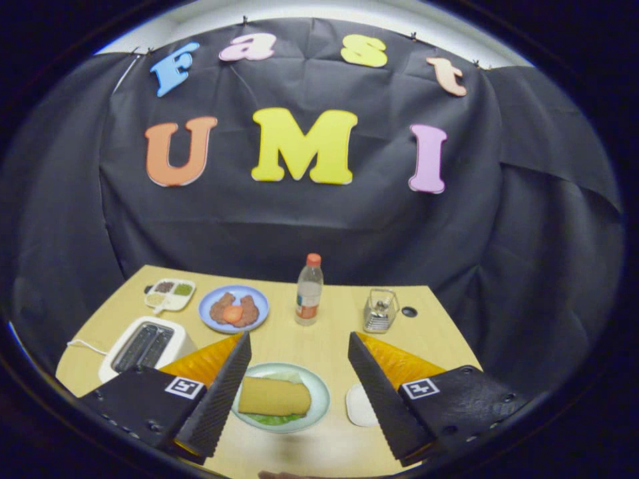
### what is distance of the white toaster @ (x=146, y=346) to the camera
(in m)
0.211 m

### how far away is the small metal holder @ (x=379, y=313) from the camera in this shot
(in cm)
51.6 cm

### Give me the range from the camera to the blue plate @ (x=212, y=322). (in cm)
47.3 cm

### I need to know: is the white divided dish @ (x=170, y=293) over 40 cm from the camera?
yes

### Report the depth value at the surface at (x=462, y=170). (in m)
0.696 m

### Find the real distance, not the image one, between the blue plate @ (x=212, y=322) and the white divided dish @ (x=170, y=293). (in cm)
20.1 cm

